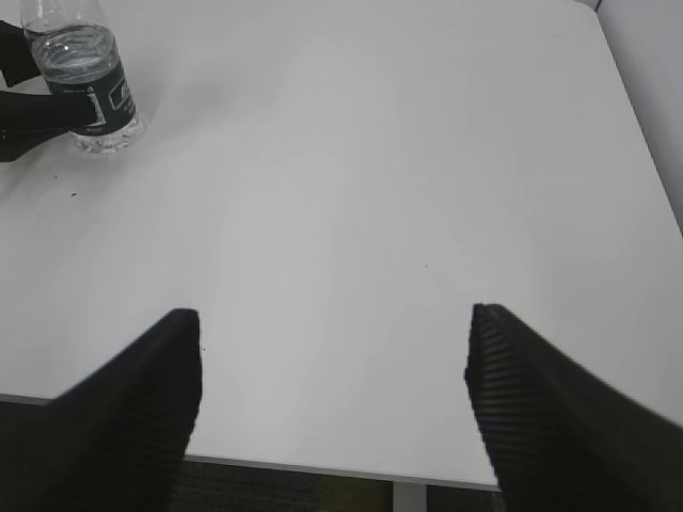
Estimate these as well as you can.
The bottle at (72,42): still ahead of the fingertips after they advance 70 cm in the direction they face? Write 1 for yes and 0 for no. 0
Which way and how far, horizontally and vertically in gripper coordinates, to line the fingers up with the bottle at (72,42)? Move 183 mm left and 44 mm up.
